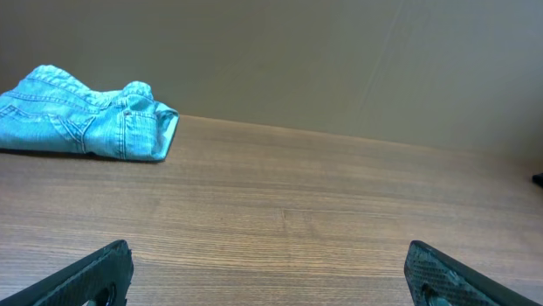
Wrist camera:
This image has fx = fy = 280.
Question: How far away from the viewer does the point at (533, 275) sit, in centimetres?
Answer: 36.4cm

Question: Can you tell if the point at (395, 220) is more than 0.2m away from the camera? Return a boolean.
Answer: true

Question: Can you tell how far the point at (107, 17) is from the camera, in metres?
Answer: 0.502m

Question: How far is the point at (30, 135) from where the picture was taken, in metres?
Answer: 0.389m

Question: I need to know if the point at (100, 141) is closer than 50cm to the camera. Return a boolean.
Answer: true

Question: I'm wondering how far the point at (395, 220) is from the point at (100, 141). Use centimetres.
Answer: 44.3cm

